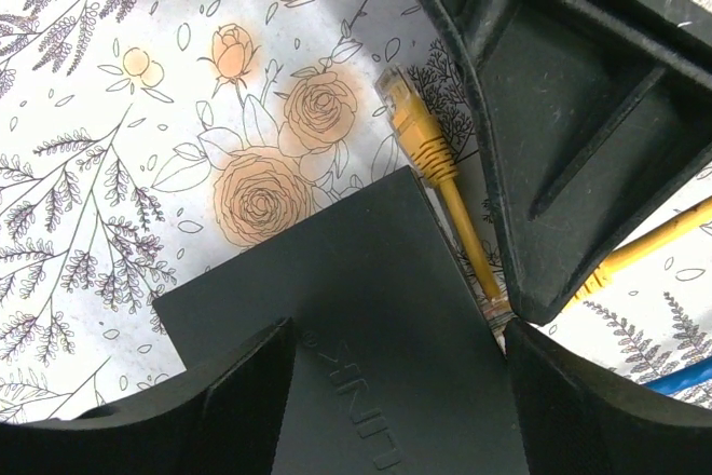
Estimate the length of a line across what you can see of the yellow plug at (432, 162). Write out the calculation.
Real span: about 9.1 cm
Edge pixels: (389, 67), (494, 300)
Span in the image = sqrt((494 - 389)^2 + (300 - 67)^2) = 256 px
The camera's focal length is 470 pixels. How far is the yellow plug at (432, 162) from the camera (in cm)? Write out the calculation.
Depth = focal length * real span / span in the image = 470 * 9.1 / 256 = 16.7 cm
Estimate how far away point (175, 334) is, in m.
0.156
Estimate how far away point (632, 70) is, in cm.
10.8
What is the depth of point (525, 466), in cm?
15.0
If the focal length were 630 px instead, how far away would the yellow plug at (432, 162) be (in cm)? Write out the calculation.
Depth = focal length * real span / span in the image = 630 * 9.1 / 256 = 22.4 cm
